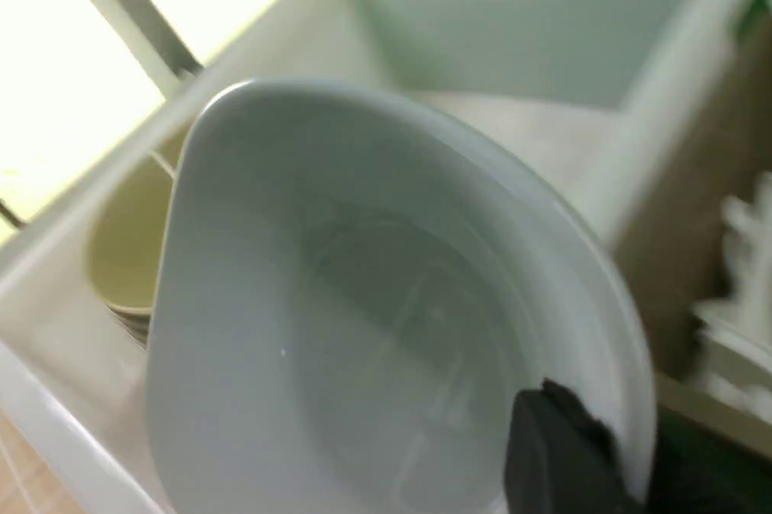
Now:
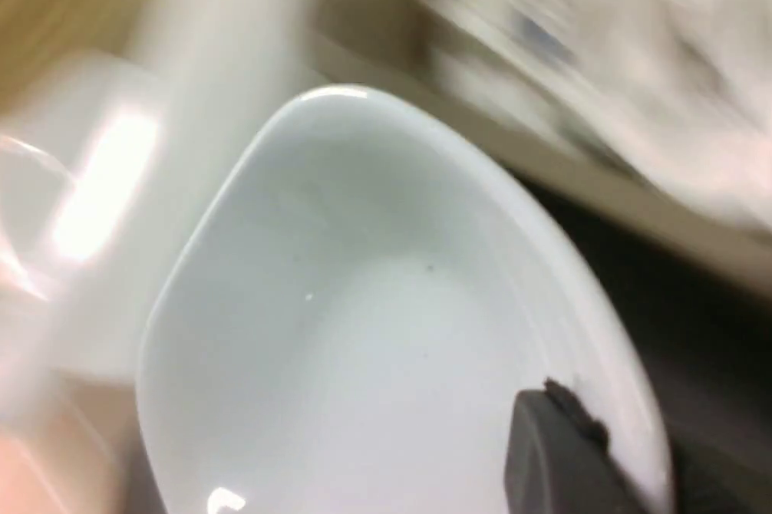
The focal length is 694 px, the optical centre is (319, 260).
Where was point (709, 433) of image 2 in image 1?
out of view
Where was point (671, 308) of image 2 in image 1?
out of view
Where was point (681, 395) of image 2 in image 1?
out of view
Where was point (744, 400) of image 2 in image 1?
out of view
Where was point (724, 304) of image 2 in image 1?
out of view
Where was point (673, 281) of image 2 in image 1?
out of view
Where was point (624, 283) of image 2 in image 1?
out of view
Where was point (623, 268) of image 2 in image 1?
out of view
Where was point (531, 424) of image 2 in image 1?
on the gripper
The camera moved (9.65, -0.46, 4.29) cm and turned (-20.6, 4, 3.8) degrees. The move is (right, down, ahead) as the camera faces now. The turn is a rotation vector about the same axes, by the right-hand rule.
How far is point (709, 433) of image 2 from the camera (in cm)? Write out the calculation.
In image 1: out of view, so can't triangulate
Depth ≈ 28.6 cm
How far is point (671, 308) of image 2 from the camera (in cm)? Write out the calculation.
In image 1: out of view, so can't triangulate
Depth ≈ 30.5 cm
